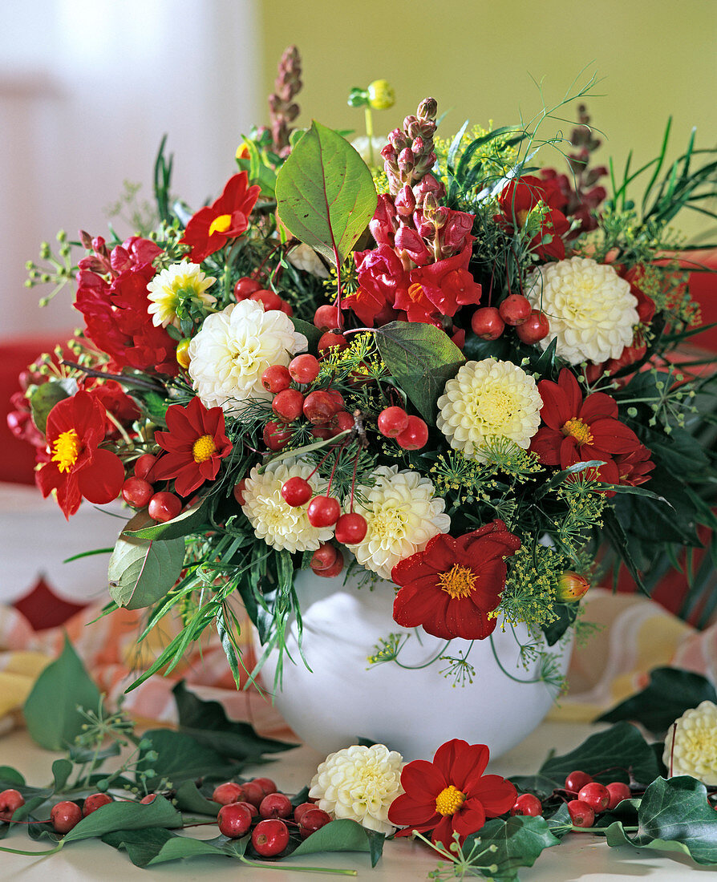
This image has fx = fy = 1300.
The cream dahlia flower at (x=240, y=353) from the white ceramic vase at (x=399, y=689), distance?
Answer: 220 mm
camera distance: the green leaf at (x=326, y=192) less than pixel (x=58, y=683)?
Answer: yes
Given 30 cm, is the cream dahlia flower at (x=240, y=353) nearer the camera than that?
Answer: no
